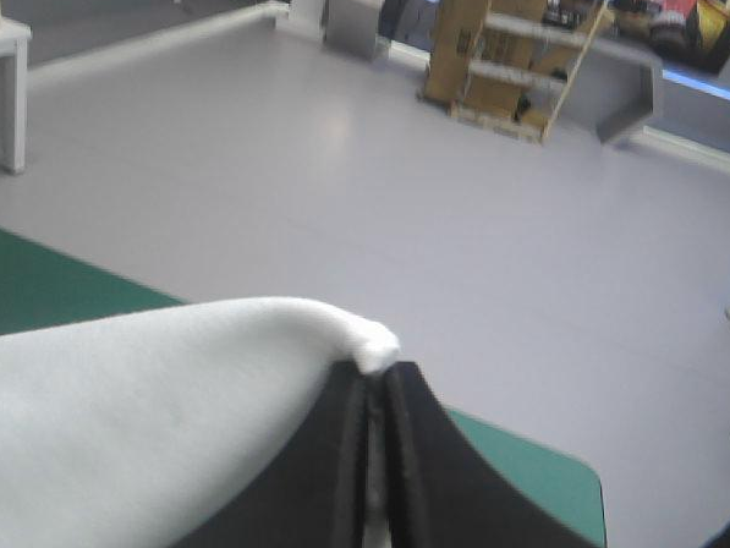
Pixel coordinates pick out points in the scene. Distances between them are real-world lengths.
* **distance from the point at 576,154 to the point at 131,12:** 3.6 m
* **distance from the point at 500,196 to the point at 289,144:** 1.4 m
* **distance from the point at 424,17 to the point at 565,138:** 1.9 m
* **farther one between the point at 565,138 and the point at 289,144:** The point at 565,138
